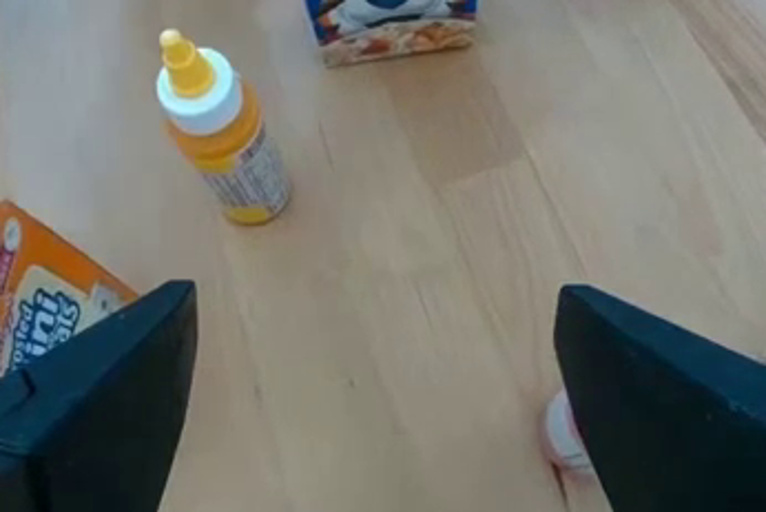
If a plan requires the yellow squeeze bottle at pixel (218, 140) to be right of the gripper in the camera view, is that requirement met?
no
Compared with the left side of the image, does the right side show less or more of the yellow squeeze bottle at pixel (218, 140)?
less
